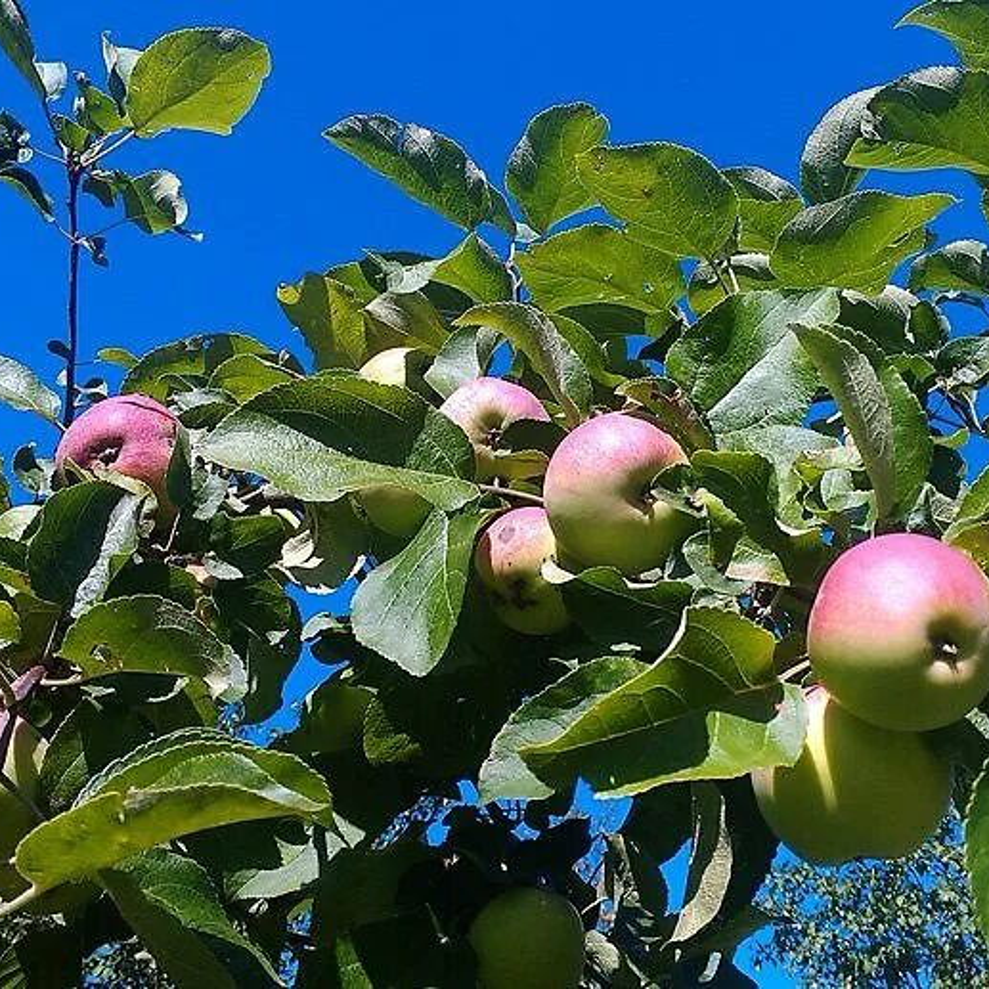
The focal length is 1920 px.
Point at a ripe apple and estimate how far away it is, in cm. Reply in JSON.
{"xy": [905, 632], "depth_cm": 57.7}
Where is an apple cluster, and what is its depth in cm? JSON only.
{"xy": [884, 699], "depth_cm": 60.2}
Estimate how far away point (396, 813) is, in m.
0.790
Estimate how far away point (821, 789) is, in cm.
63.2
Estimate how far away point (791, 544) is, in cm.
65.4
